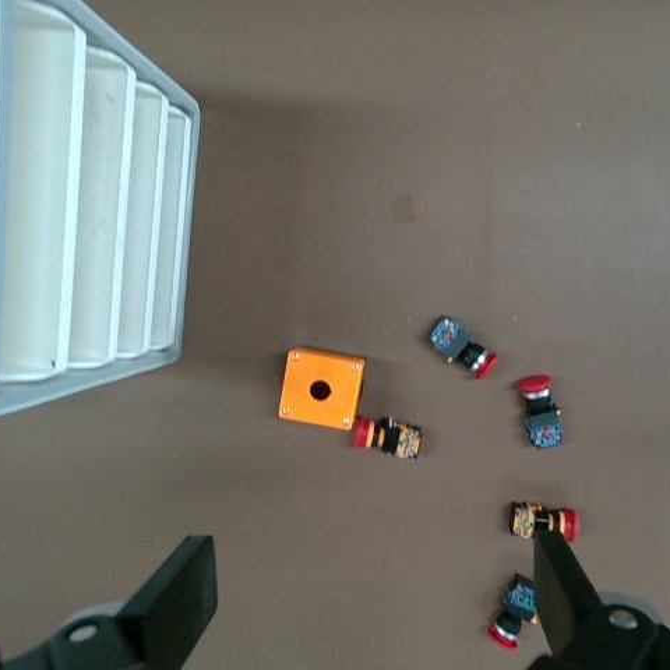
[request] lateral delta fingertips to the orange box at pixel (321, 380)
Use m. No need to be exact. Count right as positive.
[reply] -0.08
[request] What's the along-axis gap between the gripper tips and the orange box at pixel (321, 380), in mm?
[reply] 402
